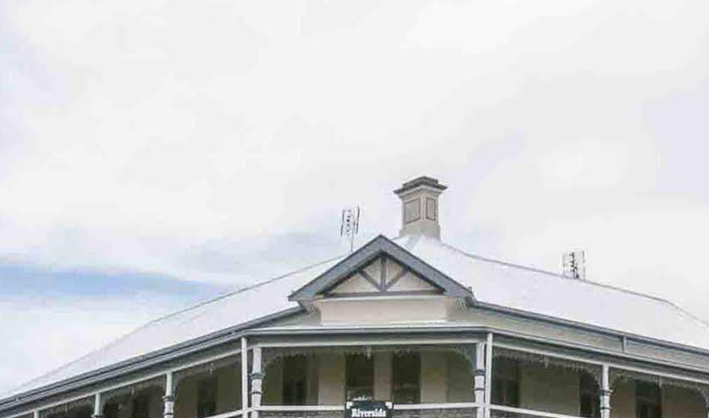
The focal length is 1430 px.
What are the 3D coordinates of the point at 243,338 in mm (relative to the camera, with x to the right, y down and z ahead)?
(-1715, 1998, 21935)

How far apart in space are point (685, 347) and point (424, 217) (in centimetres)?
632

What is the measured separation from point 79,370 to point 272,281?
5071 mm

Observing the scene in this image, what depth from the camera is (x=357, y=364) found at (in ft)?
79.9

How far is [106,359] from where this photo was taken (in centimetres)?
3192

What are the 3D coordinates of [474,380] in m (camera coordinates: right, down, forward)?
(1.92, 2.75, 22.69)

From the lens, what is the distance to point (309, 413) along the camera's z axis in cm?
2213

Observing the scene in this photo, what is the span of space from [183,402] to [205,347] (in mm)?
4727

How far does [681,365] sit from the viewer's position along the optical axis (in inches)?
989

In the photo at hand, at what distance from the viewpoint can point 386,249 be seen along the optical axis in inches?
957

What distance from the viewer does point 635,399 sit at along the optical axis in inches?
1033

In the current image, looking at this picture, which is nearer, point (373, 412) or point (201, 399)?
point (373, 412)

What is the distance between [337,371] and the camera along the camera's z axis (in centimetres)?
2434

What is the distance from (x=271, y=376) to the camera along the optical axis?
81.7 ft

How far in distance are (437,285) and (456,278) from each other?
1996 millimetres

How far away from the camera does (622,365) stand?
2311cm

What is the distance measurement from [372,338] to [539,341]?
2.62 meters

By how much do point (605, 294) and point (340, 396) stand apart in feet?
28.1

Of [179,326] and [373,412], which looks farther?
[179,326]

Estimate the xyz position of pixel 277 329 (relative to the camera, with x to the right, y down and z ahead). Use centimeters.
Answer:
(-119, 188, 2207)
